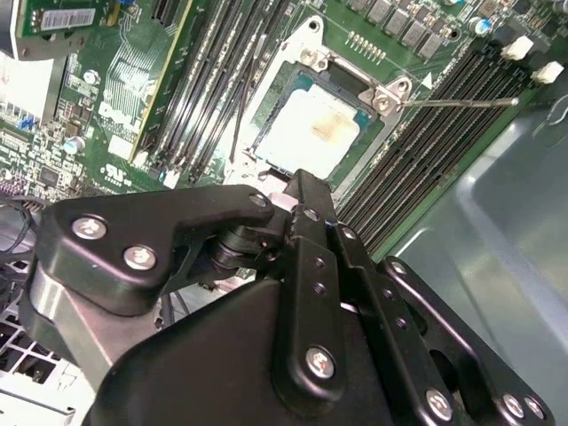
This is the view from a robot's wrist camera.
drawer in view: N
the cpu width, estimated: 4.4 cm
